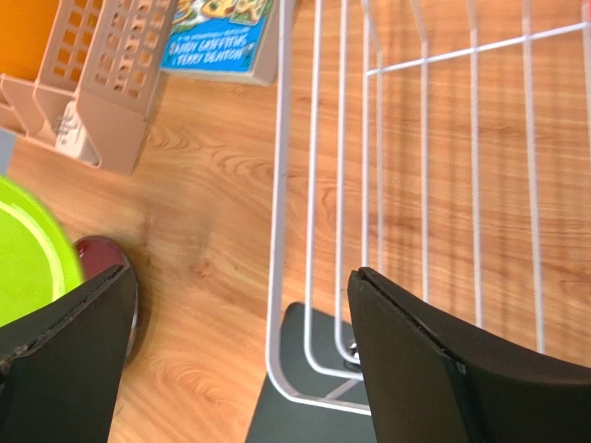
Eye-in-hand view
[request] Compute the depth of the point at x=580, y=57 in camera coordinates. No need to be exact.
[reply] ~315 mm
[request] I want to know how far the point at x=493, y=397 is from the camera. No need to be exact.
[reply] ~66 mm
[request] Does the camera see the point at x=558, y=367 from a shorter distance than the point at x=500, y=73? (yes/no)
[reply] yes
[request] In the actual world, the point at x=493, y=397 is how far from the point at x=558, y=367? No need to be exact.
[reply] ~18 mm
[request] Is it the point at x=311, y=182 or the point at x=63, y=254 that's closer to the camera?
[reply] the point at x=63, y=254
[request] Looking at this photo, what's the depth of the point at x=581, y=178? No need to be exact.
[reply] ~305 mm
